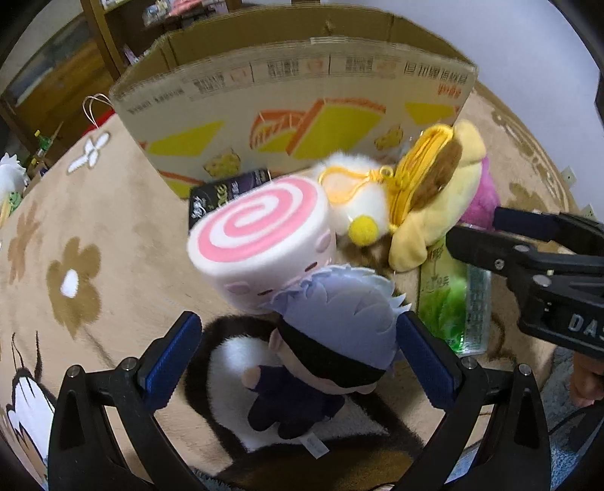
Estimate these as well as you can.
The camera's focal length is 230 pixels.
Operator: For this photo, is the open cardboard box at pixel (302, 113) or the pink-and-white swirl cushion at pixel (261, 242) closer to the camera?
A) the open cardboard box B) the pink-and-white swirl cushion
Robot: B
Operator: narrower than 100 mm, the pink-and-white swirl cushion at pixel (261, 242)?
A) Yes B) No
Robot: A
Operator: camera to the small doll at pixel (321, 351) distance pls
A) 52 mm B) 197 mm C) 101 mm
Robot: C
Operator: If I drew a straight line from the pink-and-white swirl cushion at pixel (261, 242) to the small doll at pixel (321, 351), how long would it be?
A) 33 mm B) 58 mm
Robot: B
